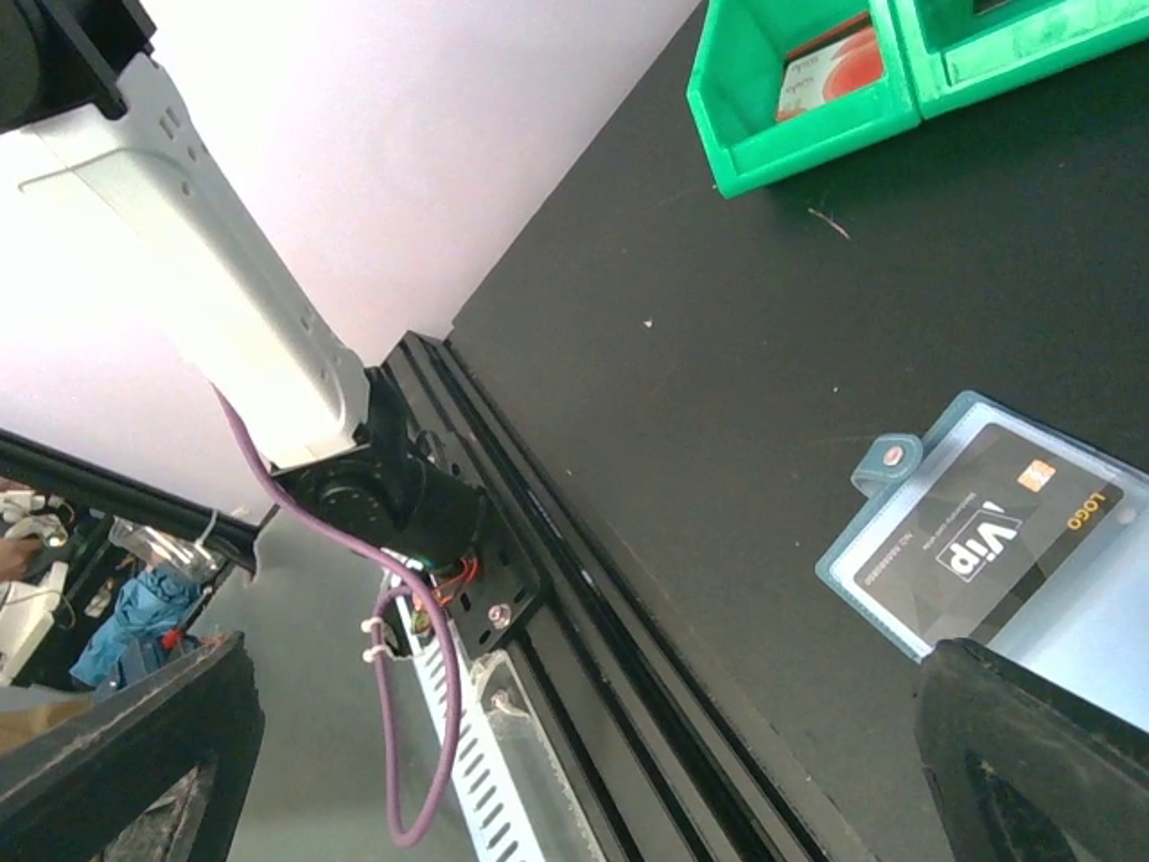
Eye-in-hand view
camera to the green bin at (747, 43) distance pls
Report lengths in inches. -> 18
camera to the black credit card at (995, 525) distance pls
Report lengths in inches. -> 10
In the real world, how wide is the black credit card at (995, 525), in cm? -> 5
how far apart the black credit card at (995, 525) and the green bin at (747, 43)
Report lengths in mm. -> 362
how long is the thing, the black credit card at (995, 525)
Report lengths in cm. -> 9
